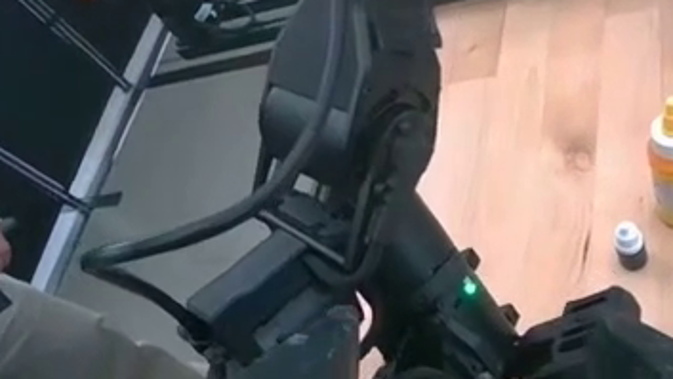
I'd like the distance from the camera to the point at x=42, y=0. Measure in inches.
81.3
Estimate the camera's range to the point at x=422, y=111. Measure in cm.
26.8
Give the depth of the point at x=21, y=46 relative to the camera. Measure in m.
1.989
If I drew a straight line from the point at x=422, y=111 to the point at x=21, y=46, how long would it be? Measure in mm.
2008
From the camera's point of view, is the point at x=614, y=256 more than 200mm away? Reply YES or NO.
YES.
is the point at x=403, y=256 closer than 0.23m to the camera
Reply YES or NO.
NO.
